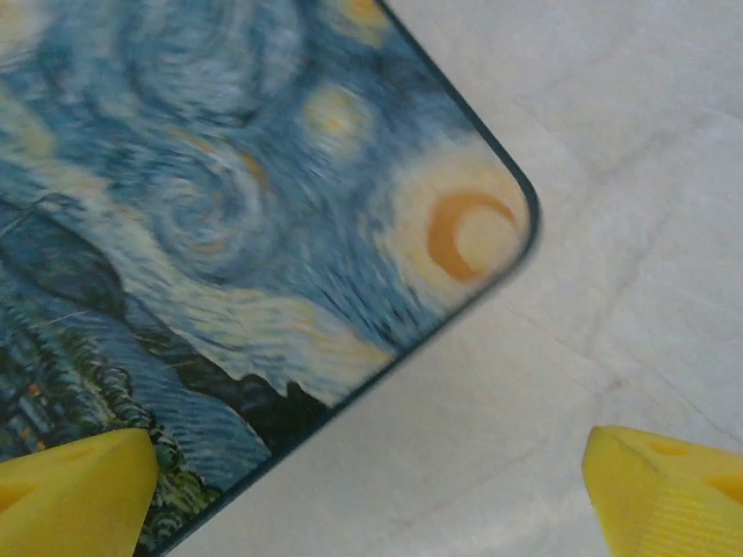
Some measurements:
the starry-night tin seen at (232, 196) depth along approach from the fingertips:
3.9 in
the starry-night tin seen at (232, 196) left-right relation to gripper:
left
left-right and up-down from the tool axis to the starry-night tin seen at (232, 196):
left by 2.0 in / up by 1.0 in
